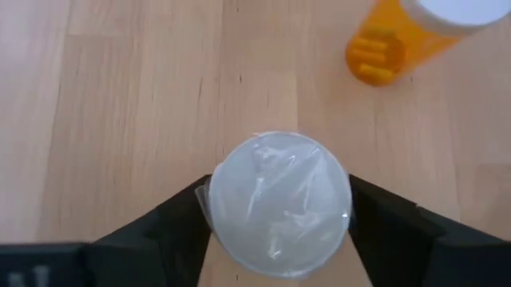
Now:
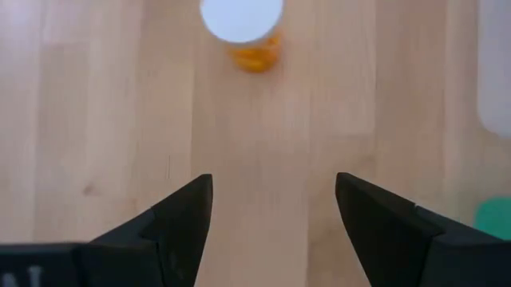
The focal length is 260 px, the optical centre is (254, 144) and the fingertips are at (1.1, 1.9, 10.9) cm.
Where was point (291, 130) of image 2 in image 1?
[429, 157]
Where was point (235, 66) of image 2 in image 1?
[351, 75]
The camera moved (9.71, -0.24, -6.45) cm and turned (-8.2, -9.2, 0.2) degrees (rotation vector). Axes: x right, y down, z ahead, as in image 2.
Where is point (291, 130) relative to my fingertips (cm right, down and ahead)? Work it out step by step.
Same point in image 1: (429, 157)
Lens distortion: small
With the camera's turn undone = (429, 157) rotated by (8.2, 9.2, -0.2) degrees = (498, 118)
Disparity in x = 498 - 291 = 207 px
Pixels from centre = 498 - 254 = 244 px
Depth = (focal length × move right - pixels from centre × move ahead) / disparity = (260 × 9.71 - 244 × (-6.45)) / 207 = (2524.6 - (-1573.8)) / 207 = 4098.4 / 207 = 19.8 cm
Right of the camera = (x - centre x) × depth / focal length = (291 - 254) × 19.8 / 260 = 2.8 cm
Down from the camera = (y - centre y) × depth / focal length = (130 - 144) × 19.8 / 260 = -1.1 cm
From the fingertips = (right, down, depth) - fingertips = (2.8, -1.1, 19.8) - (1.1, 1.9, 10.9) = (1.7, -3.0, 8.9) cm
Is that point where the fingertips would close? no
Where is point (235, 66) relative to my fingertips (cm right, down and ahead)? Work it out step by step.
Same point in image 1: (351, 75)
Lens distortion: small
With the camera's turn undone = (351, 75) rotated by (8.2, 9.2, -0.2) degrees = (409, 25)
Disparity in x = 409 - 235 = 174 px
Pixels from centre = 409 - 254 = 155 px
Depth = (focal length × move right - pixels from centre × move ahead) / disparity = (260 × 9.71 - 155 × (-6.45)) / 174 = (2524.6 - (-999.75)) / 174 = 3524.35 / 174 = 20.3 cm
Right of the camera = (x - centre x) × depth / focal length = (235 - 254) × 20.3 / 260 = -1.5 cm
Down from the camera = (y - centre y) × depth / focal length = (66 - 144) × 20.3 / 260 = -6.1 cm
From the fingertips = (right, down, depth) - fingertips = (-1.5, -6.1, 20.3) - (1.1, 1.9, 10.9) = (-2.6, -8.0, 9.4) cm
Is that point where the fingertips would close? no
